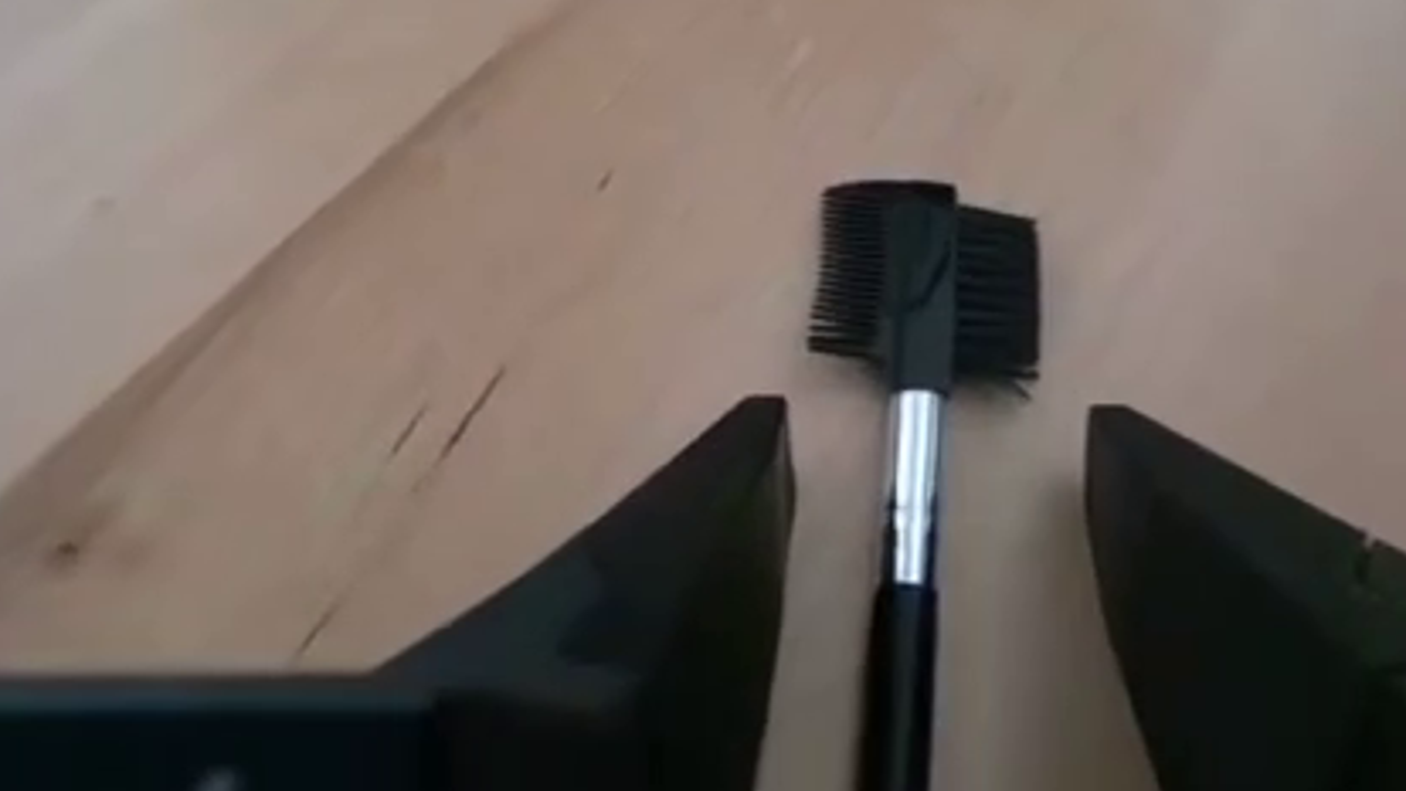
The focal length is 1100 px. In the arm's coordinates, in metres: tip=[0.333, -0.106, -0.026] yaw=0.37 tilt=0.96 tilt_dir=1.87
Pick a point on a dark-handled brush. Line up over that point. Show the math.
Dark-handled brush: pixel (925, 266)
Where the gripper would land: (942, 462)
Offset right in the image ≈ -0.004 m
Offset up in the image ≈ 0.012 m
Image right, in the arm's axes = (cos(yaw), sin(yaw)) = (cos(0.37), sin(0.37)) = (0.932, 0.362)
Image up, in the arm's axes = (-sin(yaw), cos(yaw)) = (-0.362, 0.932)
Move = offset right × image right + offset up × image up = -0.004 × (0.932, 0.362) + 0.012 × (-0.362, 0.932) = (-0.008, 0.010) m
New position = tip + move = (0.333, -0.106) + (-0.008, 0.010) = (0.325, -0.096) m
Distance to move = √((-0.008)² + 0.010²) = 0.013 m
Lined up to begin with (within 0.02 m)? 0.013 < 0.02, so yes
